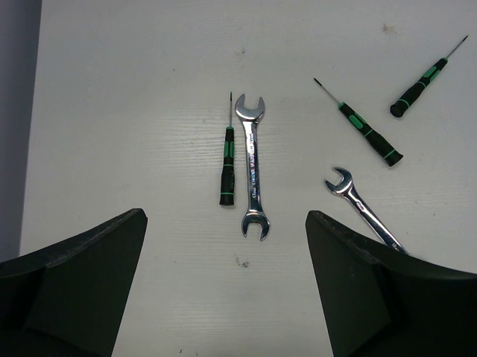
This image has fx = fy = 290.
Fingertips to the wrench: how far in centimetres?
21.0
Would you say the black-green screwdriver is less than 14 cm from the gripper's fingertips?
No.
